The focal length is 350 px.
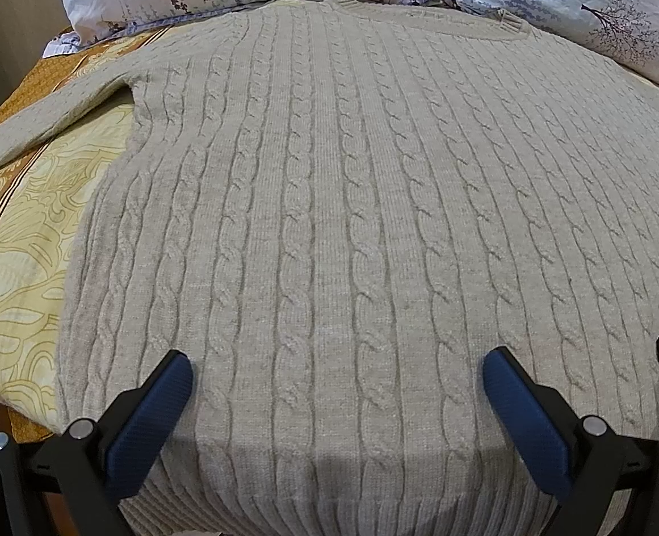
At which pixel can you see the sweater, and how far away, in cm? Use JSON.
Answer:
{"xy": [341, 205], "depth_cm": 14.0}

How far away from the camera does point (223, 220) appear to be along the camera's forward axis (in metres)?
0.14

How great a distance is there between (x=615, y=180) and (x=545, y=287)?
10.9 cm

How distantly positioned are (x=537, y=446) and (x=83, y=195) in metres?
0.23

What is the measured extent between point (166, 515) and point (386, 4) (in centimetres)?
46.3

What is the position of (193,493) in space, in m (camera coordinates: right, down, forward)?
(-0.044, 0.072, 0.089)

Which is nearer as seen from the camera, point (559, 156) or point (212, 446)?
point (212, 446)

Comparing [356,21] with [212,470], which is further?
[356,21]

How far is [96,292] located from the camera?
0.390 ft

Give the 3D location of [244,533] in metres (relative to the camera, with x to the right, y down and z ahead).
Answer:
(-0.030, 0.093, 0.093)

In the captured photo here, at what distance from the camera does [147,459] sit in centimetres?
7.1

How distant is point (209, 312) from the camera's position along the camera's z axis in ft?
0.39

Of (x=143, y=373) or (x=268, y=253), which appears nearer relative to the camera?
(x=143, y=373)

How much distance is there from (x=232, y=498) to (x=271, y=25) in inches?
13.19

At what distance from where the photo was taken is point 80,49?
0.34m

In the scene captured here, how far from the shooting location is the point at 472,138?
0.543 ft

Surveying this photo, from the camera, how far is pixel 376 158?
0.16 m

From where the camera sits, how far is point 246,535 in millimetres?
94
